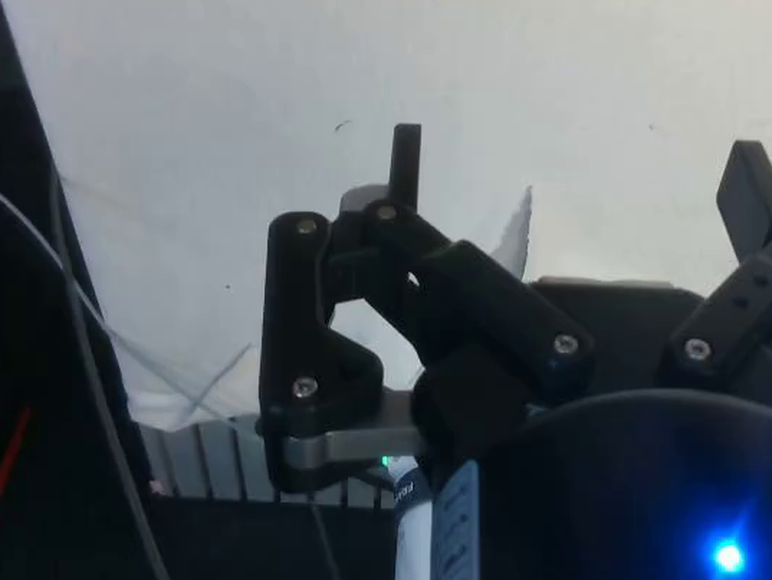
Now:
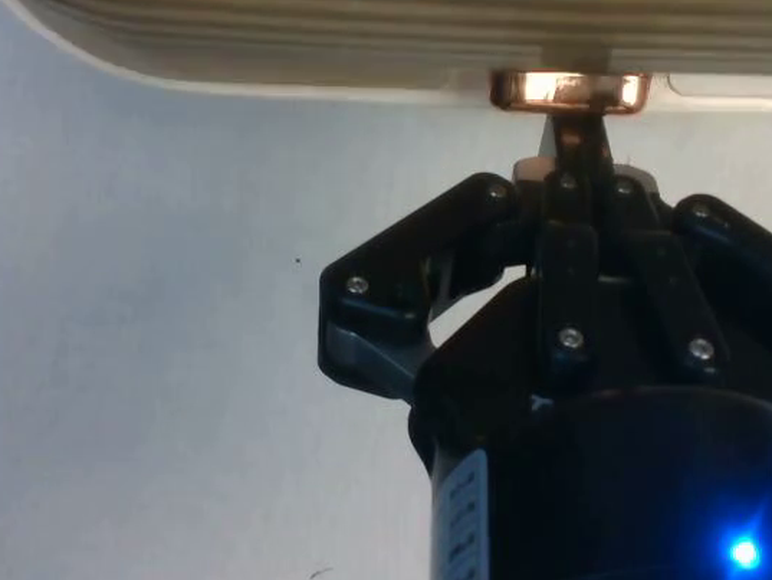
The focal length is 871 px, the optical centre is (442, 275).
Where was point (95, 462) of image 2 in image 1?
[136, 33]
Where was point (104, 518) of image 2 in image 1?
[158, 86]
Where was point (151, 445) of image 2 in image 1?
[175, 12]
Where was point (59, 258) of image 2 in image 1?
out of view
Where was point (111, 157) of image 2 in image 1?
out of view
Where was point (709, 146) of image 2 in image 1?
out of view
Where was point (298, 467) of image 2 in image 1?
[301, 21]
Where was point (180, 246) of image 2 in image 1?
out of view
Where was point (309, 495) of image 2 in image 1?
[317, 49]
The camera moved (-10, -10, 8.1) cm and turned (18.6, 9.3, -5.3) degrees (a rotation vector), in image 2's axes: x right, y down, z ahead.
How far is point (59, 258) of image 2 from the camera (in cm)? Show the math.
In image 1: out of view, so can't triangulate
Depth by eye ≈ 44.5 cm
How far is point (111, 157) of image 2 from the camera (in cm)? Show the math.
In image 1: out of view, so can't triangulate
Depth by eye ≈ 42.3 cm
